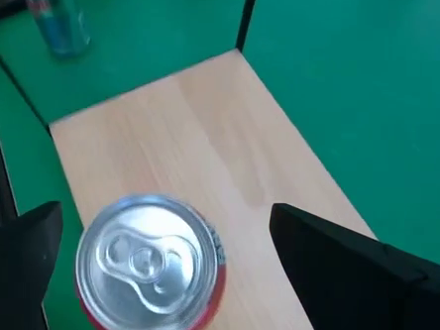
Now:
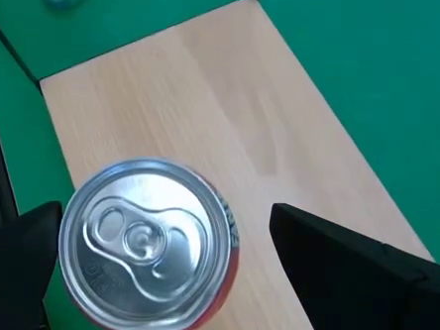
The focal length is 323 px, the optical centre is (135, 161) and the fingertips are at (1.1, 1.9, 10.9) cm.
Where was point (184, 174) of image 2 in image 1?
[179, 206]
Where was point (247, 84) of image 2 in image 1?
[235, 127]
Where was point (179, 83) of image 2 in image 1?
[176, 127]
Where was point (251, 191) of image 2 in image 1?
[240, 218]
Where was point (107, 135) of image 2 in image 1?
[111, 173]
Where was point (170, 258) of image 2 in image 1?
[168, 276]
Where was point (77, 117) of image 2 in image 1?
[84, 157]
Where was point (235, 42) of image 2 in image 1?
[224, 90]
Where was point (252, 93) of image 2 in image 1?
[240, 135]
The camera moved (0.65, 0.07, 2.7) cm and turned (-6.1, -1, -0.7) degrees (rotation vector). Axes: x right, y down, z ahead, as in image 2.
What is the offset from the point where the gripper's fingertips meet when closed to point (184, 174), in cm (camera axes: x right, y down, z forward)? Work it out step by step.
Match in image 1: (179, 206)
Lens distortion: small
Corrected for the turn = (179, 206) rotated by (6.1, 1, 0.7) degrees = (184, 172)
Shift in y = 172 - 174 = -2 px, too small to triangulate
Depth by eye ~ 11.4 cm
Right of the camera = (x - centre x) * depth / focal length = (184 - 135) * 11.4 / 323 = 1.7 cm
Down from the camera = (y - centre y) * depth / focal length = (174 - 161) * 11.4 / 323 = 0.5 cm
Offset = (right, down, depth) - fingertips = (1.7, 0.5, 11.4) - (1.1, 1.9, 10.9) = (0.6, -1.4, 0.5) cm
Between the fingers? maybe
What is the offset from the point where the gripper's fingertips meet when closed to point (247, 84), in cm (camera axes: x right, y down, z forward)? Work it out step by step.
Match in image 1: (235, 127)
Lens distortion: small
Corrected for the turn = (235, 127) rotated by (6.1, 1, 0.7) degrees = (244, 93)
Shift in y = 93 - 84 = 9 px, too small to triangulate
Depth by eye ~ 25.2 cm
Right of the camera = (x - centre x) * depth / focal length = (247 - 135) * 25.2 / 323 = 8.7 cm
Down from the camera = (y - centre y) * depth / focal length = (84 - 161) * 25.2 / 323 = -6.0 cm
Offset = (right, down, depth) - fingertips = (8.7, -6.0, 25.2) - (1.1, 1.9, 10.9) = (7.6, -7.9, 14.3) cm
Between the fingers? no
